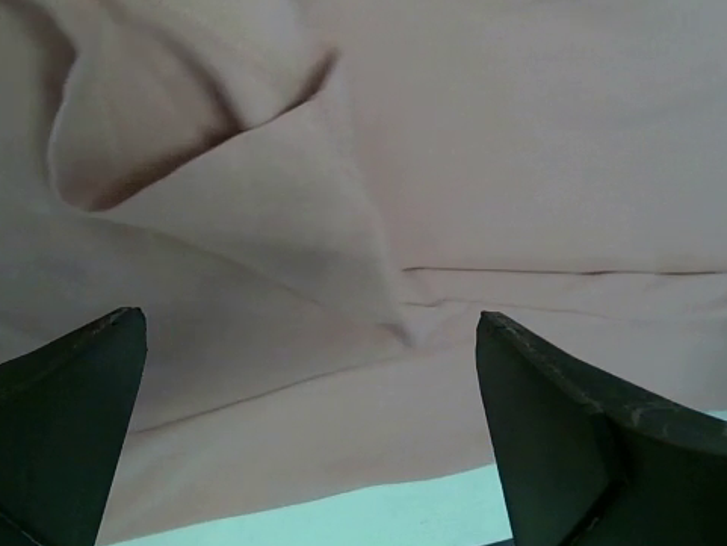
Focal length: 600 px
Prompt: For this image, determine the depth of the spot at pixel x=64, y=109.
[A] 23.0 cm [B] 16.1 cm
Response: B

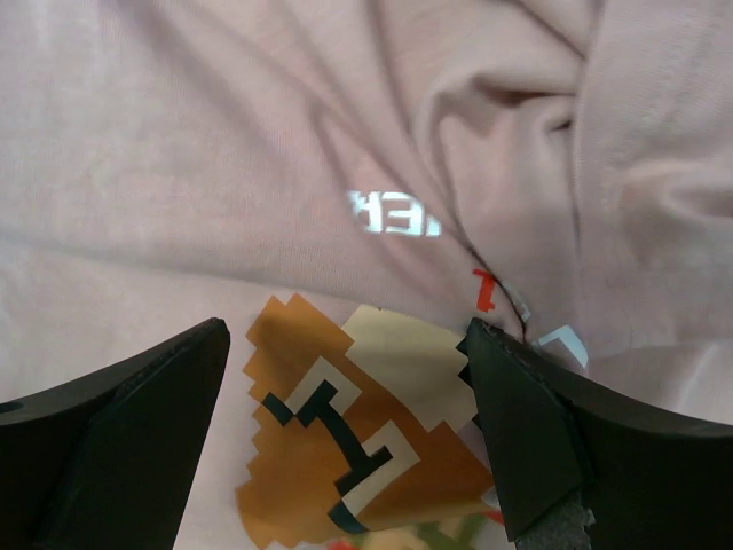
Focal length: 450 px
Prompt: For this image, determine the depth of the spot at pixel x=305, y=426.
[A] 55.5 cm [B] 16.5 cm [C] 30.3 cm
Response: B

